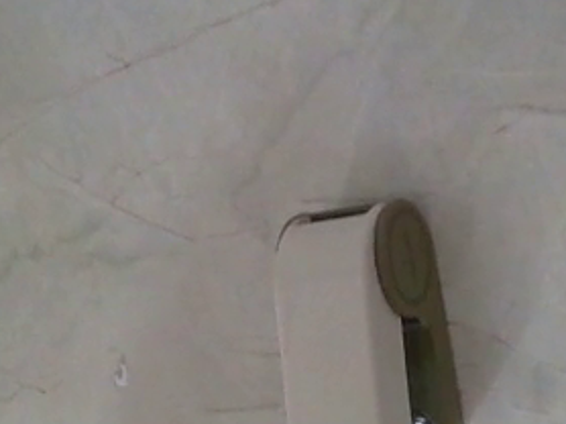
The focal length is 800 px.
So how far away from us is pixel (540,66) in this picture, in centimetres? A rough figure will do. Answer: The camera is 17 cm from pixel (540,66).
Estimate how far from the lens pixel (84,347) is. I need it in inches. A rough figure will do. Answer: Roughly 10 in.
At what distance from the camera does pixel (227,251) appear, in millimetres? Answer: It's 215 mm away.
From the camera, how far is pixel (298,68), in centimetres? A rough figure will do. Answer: Approximately 20 cm.
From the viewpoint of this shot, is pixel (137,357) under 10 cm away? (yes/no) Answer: No.
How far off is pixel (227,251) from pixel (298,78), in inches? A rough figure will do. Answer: About 2 in.
